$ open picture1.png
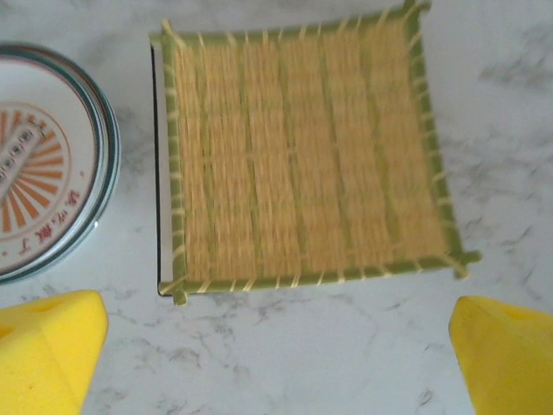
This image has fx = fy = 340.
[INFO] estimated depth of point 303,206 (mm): 267
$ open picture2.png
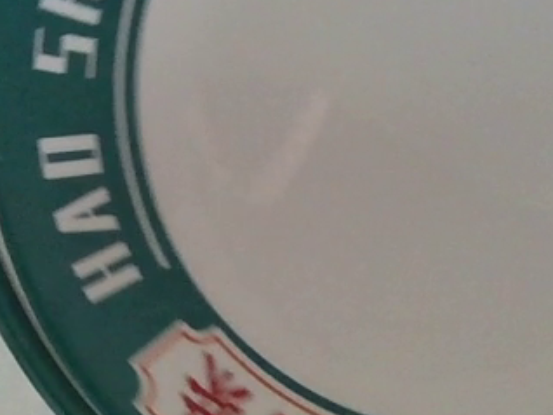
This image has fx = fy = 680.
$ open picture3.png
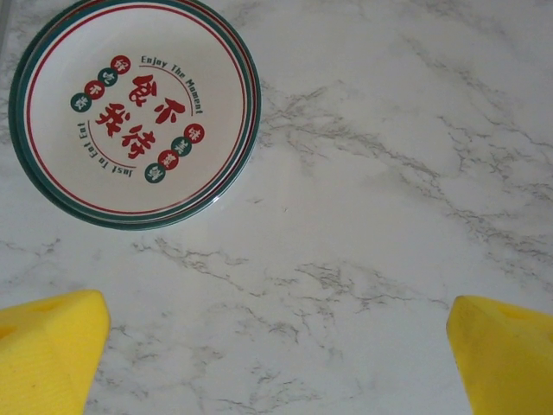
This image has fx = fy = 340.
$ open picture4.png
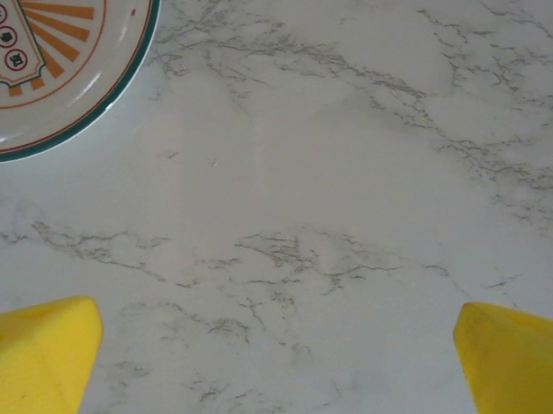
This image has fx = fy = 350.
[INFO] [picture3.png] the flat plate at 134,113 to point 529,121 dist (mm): 345
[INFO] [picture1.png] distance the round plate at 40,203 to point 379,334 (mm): 283
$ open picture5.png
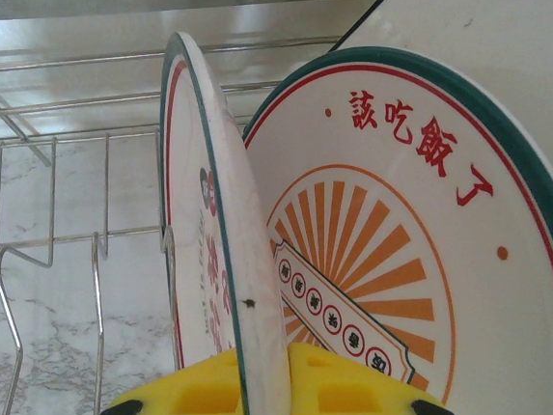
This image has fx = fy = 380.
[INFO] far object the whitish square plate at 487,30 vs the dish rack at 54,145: dish rack
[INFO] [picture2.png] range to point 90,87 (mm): 121
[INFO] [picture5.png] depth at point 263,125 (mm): 173
